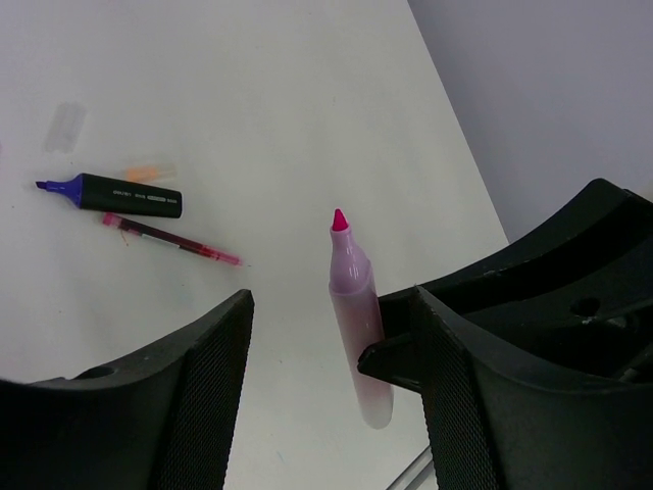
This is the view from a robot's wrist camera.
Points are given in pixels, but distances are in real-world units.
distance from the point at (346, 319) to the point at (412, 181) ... 443 millimetres
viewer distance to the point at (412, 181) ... 559 millimetres
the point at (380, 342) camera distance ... 151 millimetres
